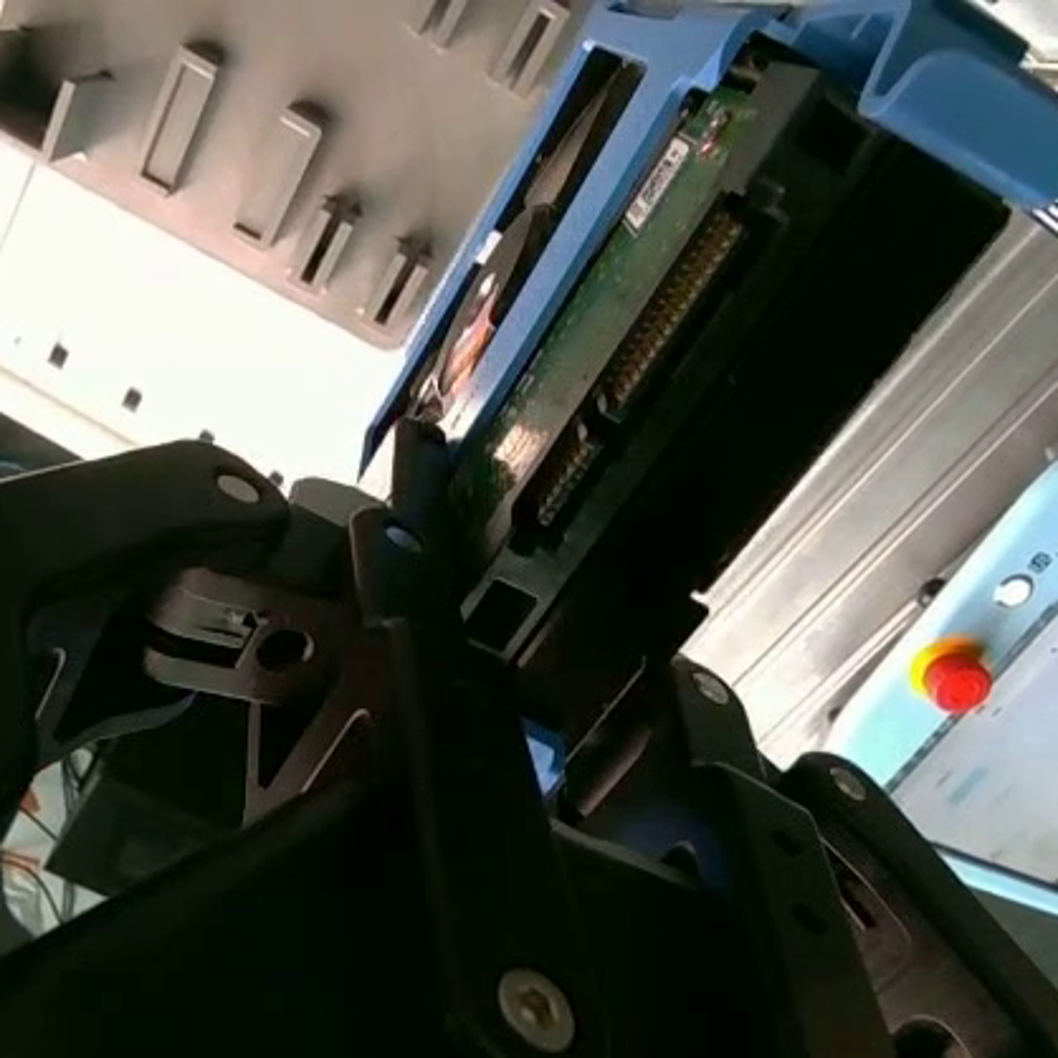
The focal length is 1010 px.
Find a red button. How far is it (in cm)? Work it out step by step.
Location: (958, 677)
Endpoints: (925, 682), (990, 682)
Span in the image = 990 - 925 = 65 px
Real span ≈ 3.0 cm
Distance = focal length * real span / span in the image = 1010 * 3.0 / 65 = 46.6 cm
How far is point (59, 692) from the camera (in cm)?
9.9
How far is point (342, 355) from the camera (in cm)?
47.5
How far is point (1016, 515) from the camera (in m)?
0.456
